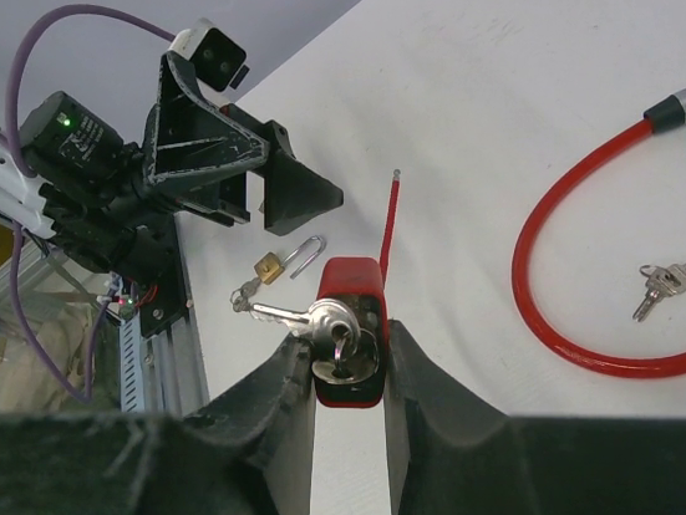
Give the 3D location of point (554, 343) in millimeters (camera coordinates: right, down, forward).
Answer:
(150, 61, 337)

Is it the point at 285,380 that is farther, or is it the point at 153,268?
the point at 153,268

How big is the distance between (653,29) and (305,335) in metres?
0.483

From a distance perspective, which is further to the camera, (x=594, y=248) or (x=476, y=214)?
(x=476, y=214)

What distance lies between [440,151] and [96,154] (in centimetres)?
31.6

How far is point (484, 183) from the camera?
0.448 meters

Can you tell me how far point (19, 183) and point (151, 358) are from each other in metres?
0.238

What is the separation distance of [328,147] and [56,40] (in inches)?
17.54

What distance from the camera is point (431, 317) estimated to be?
40.8 centimetres

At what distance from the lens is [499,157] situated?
45.3 cm

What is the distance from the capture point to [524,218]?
0.408 meters

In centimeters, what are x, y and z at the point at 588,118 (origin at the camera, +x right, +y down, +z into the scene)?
(21.7, -12.3, 42.4)

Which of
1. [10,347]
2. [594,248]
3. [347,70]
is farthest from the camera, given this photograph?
[10,347]

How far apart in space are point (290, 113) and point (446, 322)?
407mm

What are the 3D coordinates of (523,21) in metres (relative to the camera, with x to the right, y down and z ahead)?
(0.197, -0.258, 0.527)

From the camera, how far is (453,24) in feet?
1.928

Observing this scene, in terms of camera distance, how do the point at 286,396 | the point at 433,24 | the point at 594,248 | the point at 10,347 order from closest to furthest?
1. the point at 286,396
2. the point at 594,248
3. the point at 433,24
4. the point at 10,347

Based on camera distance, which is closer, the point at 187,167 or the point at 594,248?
the point at 187,167

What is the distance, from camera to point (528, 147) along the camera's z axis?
441 mm

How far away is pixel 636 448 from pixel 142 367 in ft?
2.028

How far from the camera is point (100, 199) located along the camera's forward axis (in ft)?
1.372

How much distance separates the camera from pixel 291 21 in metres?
0.794

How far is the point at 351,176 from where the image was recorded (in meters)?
0.548
